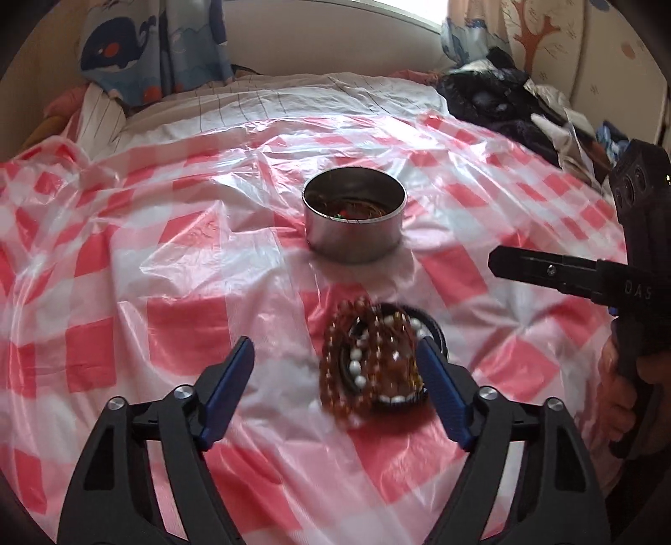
How much farther from the camera is the spot at pixel (477, 367) than the spot at pixel (287, 434)? Answer: Around 4.3 cm
Estimate the real-world distance between the spot at pixel (405, 326) and the spot at pixel (287, 434). Answer: Around 10.6 cm
What's the camera depth reading for the spot at pixel (405, 326)? Answer: Around 17.5 cm
The spot at pixel (243, 443) closer than 20 cm to the lens? (Y/N) Answer: Y
Compute the depth difference, the spot at pixel (137, 210) minus the spot at pixel (516, 262). Answer: Around 10.7 cm
What's the distance to the spot at pixel (126, 387) from the camera position? Answer: Around 11.6 cm
